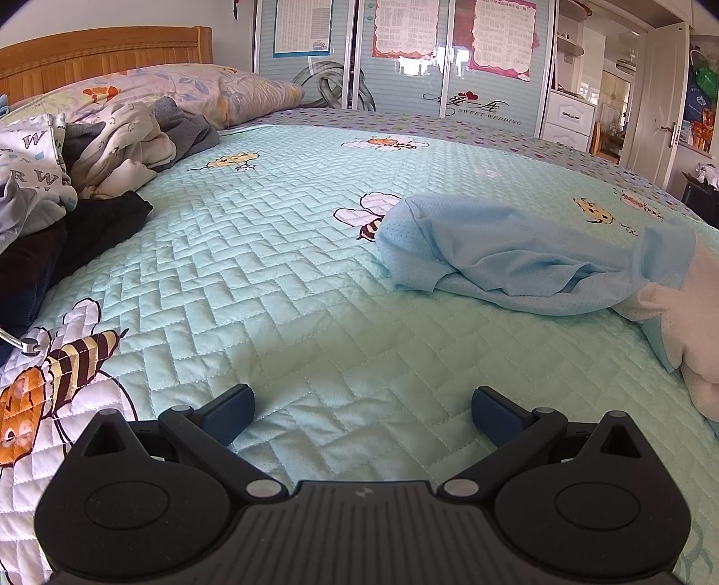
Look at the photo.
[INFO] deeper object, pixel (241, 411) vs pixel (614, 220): pixel (614, 220)
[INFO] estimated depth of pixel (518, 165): 0.579 m
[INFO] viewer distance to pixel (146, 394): 0.133 m
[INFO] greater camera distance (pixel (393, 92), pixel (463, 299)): pixel (393, 92)
